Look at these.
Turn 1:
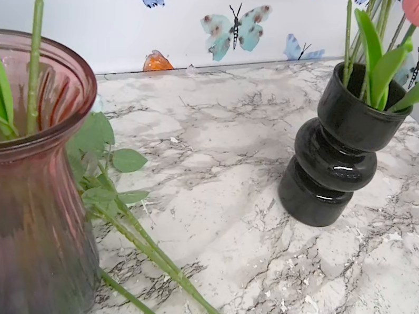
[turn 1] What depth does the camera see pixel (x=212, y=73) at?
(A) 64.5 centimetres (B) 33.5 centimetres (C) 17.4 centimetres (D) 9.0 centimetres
(A) 64.5 centimetres
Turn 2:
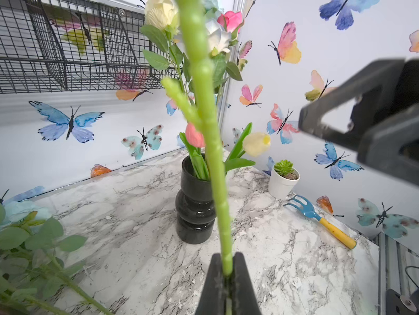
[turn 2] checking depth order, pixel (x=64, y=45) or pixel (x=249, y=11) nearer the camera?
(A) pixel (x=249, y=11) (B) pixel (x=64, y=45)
(B) pixel (x=64, y=45)
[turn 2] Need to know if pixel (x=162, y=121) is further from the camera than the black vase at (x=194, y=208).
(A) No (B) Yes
(B) Yes
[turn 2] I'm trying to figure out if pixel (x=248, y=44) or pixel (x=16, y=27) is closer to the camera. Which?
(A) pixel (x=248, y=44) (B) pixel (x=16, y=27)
(B) pixel (x=16, y=27)
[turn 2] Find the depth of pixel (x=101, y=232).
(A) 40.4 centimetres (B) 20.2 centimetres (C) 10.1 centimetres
(A) 40.4 centimetres
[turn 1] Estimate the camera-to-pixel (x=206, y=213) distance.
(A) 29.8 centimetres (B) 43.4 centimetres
(B) 43.4 centimetres
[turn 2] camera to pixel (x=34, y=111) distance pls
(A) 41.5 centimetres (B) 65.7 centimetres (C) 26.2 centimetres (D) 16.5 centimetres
(A) 41.5 centimetres
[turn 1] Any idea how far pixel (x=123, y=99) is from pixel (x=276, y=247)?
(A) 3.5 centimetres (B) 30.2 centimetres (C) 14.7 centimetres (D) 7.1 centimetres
(B) 30.2 centimetres
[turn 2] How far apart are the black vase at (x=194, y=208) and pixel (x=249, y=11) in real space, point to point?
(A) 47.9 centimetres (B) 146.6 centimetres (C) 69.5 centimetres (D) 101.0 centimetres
(C) 69.5 centimetres
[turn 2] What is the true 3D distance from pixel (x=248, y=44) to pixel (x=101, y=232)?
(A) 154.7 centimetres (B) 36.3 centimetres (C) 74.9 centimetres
(C) 74.9 centimetres
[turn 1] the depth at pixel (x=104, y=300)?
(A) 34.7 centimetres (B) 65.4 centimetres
(A) 34.7 centimetres
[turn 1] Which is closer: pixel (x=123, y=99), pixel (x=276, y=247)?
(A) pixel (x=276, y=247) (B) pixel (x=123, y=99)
(A) pixel (x=276, y=247)
